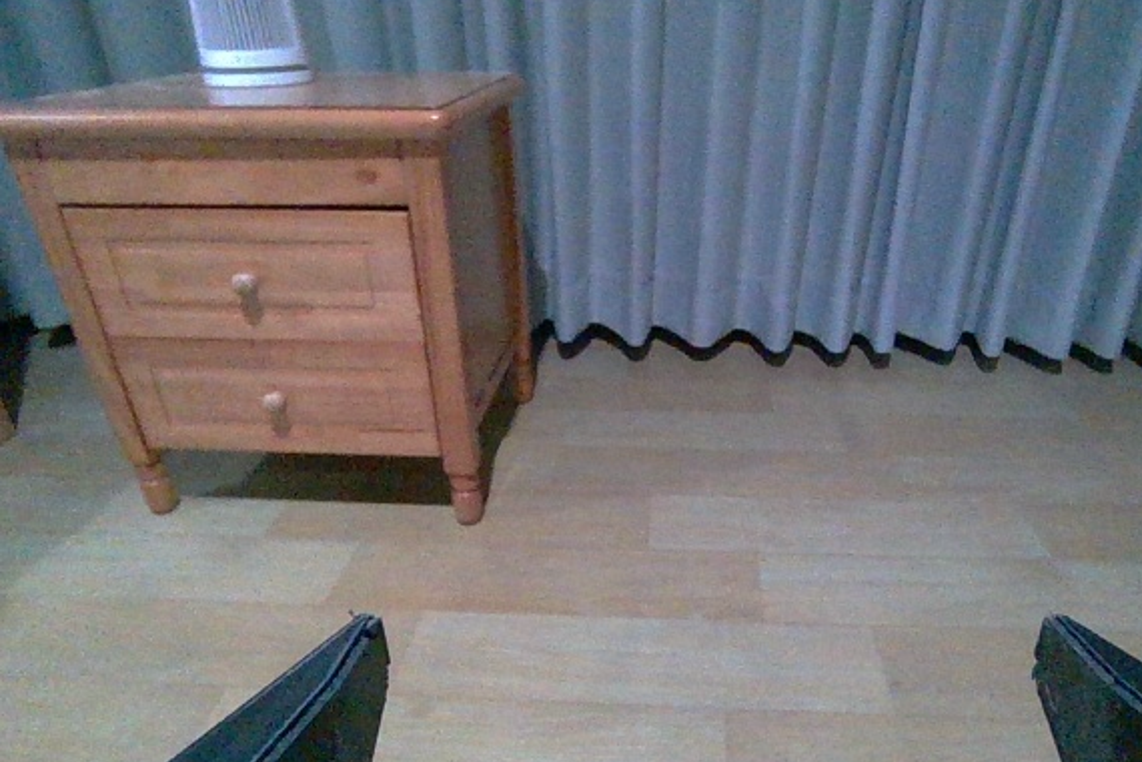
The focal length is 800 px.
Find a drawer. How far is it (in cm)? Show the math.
Location: (215, 275)
Edge pixels: (84, 272), (413, 276)
Size in the image = sqrt((413 - 84)**2 + (276 - 272)**2) = 329 px
Physical size ~ 35.5 cm
Depth = focal length * physical size / size in the image = 800 * 35.5 / 329 = 86.3 cm
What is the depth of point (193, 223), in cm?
82.0
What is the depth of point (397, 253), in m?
0.832
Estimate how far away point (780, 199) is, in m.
1.233
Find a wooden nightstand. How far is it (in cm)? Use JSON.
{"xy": [287, 261], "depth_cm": 83.6}
